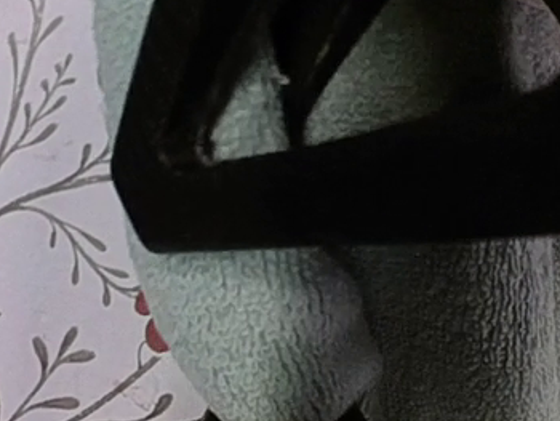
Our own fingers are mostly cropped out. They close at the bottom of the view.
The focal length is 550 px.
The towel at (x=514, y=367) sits 49 mm from the gripper's fingertips.
